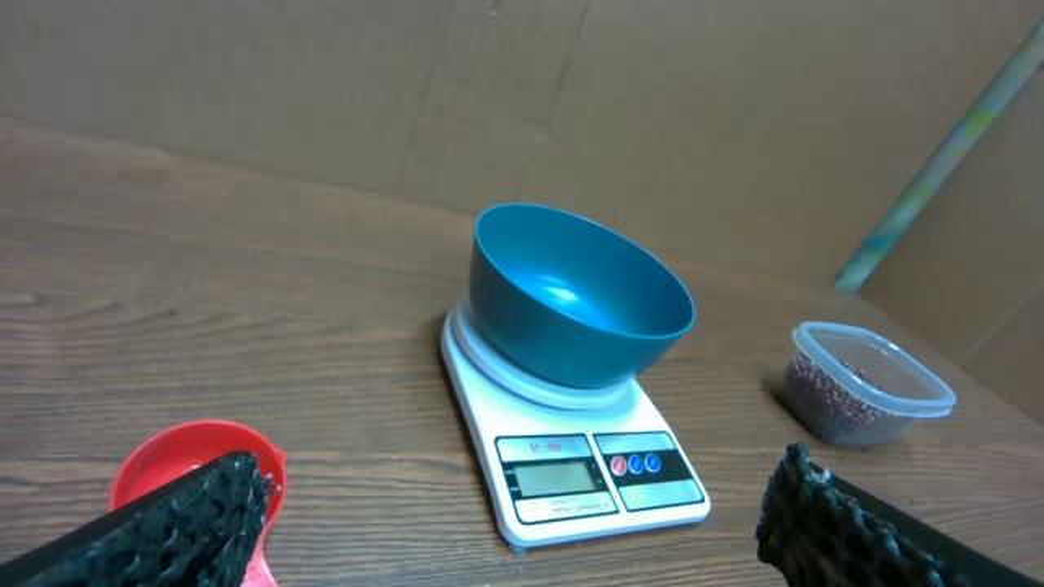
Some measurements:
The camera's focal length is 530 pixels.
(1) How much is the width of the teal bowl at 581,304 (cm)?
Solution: 13.4 centimeters.
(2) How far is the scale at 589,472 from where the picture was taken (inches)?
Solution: 12.9 inches.
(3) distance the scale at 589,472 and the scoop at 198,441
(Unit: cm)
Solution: 21.2 centimeters.
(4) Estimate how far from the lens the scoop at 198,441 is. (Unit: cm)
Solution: 23.7 centimeters.
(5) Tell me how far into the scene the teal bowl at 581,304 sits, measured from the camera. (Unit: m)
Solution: 0.452 meters.
